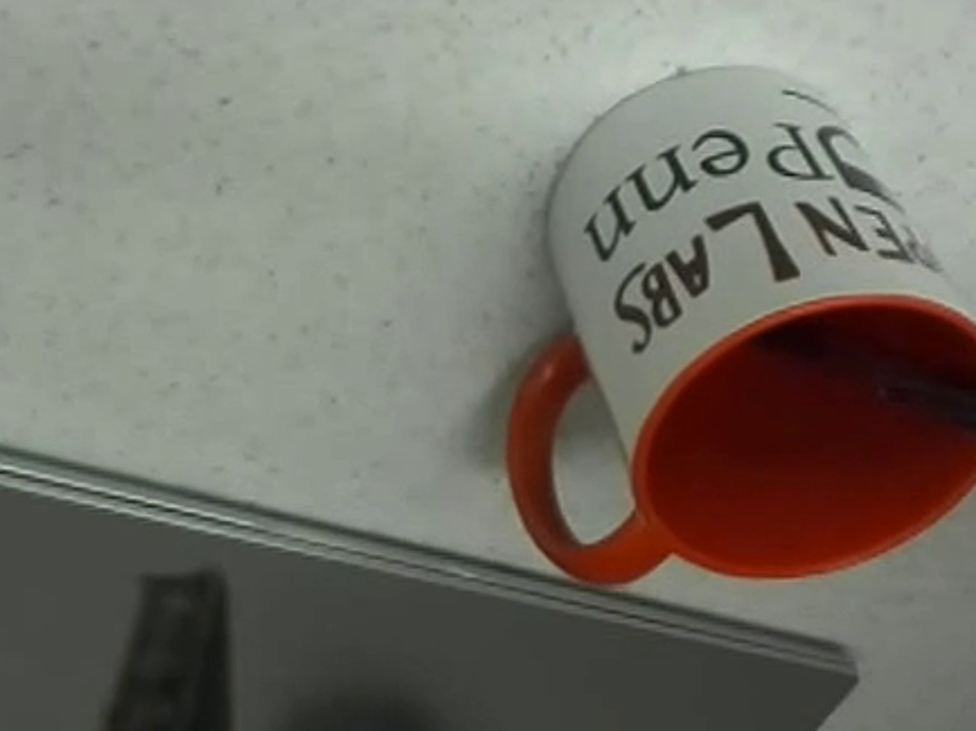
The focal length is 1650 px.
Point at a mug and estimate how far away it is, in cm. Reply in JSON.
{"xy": [747, 269], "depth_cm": 35.4}
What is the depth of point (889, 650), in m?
0.574
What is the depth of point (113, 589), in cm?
49.0
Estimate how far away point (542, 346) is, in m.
0.469
